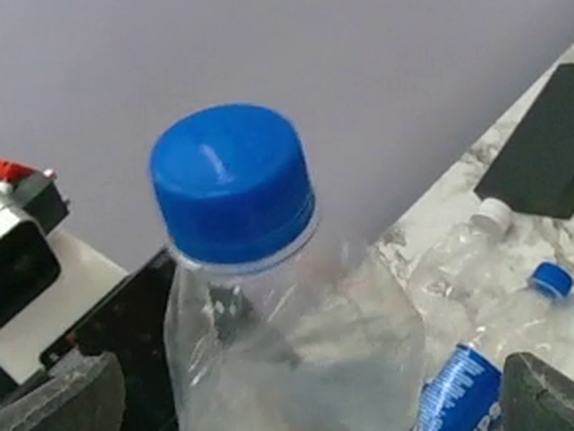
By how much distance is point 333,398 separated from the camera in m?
0.176

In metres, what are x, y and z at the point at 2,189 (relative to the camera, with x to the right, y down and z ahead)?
(-0.102, -0.009, 0.285)

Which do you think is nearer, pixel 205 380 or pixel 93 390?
pixel 93 390

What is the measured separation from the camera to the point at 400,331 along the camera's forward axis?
0.182m

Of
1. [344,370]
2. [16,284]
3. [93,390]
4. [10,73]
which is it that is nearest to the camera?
[93,390]

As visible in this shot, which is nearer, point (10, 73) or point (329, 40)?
point (10, 73)

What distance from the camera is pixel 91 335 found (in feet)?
0.940

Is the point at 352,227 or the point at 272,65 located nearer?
the point at 272,65

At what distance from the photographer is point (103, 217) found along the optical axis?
0.757m

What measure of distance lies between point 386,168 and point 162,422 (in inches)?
22.62

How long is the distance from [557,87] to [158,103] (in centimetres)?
37.3

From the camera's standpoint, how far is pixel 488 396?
0.521m

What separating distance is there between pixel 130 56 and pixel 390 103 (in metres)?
0.264

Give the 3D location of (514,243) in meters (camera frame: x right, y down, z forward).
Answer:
(0.198, 0.024, 0.659)

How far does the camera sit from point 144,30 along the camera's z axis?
709 millimetres

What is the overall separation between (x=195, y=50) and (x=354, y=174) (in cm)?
21.1

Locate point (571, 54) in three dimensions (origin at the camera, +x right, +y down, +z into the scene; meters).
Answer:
(0.291, -0.165, 0.781)

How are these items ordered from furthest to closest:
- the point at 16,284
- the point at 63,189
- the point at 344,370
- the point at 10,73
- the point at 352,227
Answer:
1. the point at 352,227
2. the point at 63,189
3. the point at 10,73
4. the point at 16,284
5. the point at 344,370

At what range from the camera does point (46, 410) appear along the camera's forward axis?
0.115 m

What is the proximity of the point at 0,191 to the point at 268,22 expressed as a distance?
0.495 meters

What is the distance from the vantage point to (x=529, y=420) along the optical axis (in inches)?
4.80

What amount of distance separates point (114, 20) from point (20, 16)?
0.254 feet

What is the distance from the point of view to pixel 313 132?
791 millimetres
